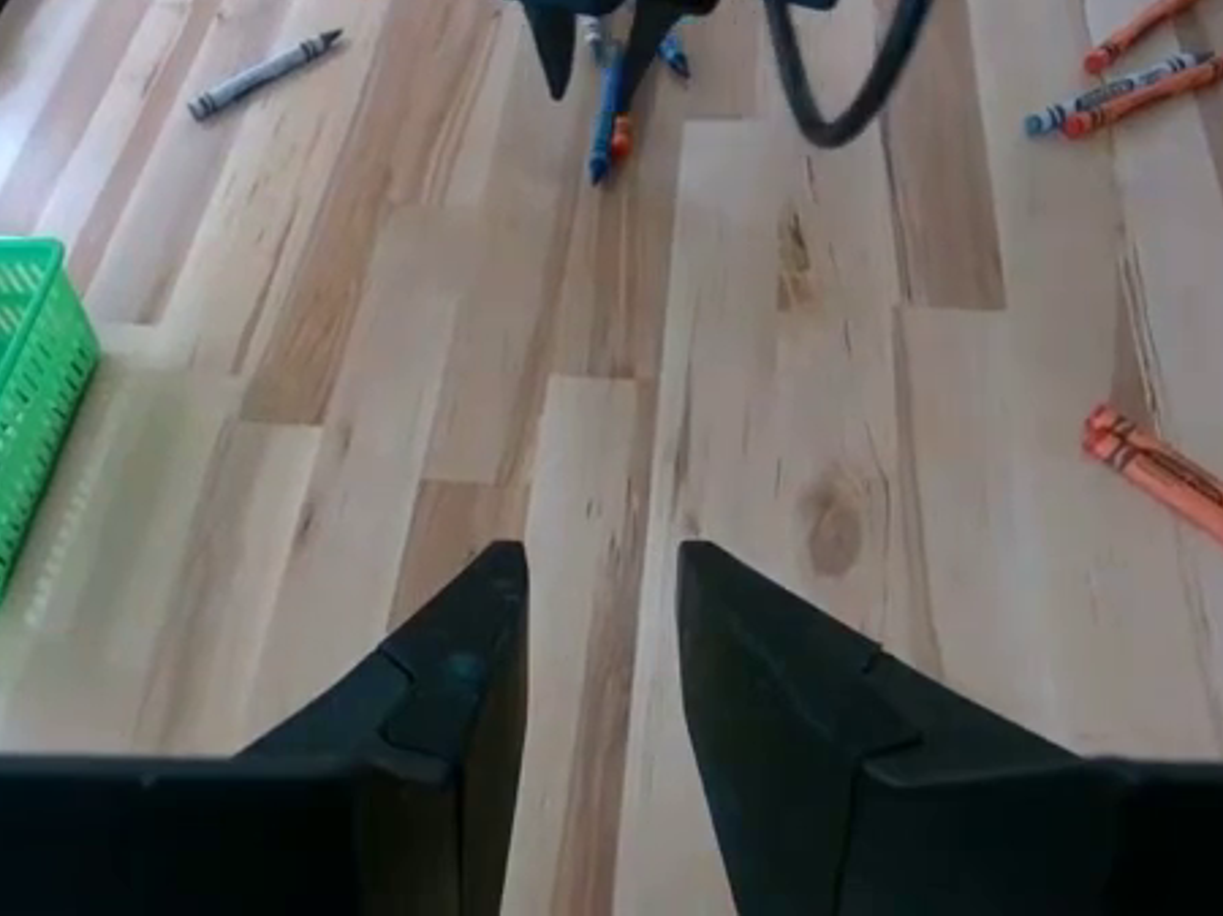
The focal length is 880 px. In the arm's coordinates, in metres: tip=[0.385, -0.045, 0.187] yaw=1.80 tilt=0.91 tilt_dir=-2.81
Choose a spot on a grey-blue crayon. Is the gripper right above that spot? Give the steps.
Grey-blue crayon: pixel (316, 47)
Going straight down, the gripper lands at: (646, 822)
Offset right in the picture ~ -0.148 m
Offset up in the picture ~ 0.374 m
Picture right, in the arm's axes = (cos(yaw), sin(yaw)) = (cos(1.80), sin(1.80)) = (-0.227, 0.974)
Picture up, in the arm's axes = (-sin(yaw), cos(yaw)) = (-0.974, -0.227)
Move = offset right * picture right + offset up * picture up = -0.148 * (-0.227, 0.974) + 0.374 * (-0.974, -0.227) = (-0.331, -0.229) m
Target = tip + move = (0.385, -0.045) + (-0.331, -0.229) = (0.054, -0.274) m
Length of the move = sqrt((-0.331)**2 + (-0.229)**2) = 0.402 m
Lined up (within 0.02 m)? 0.402 >= 0.02, so no
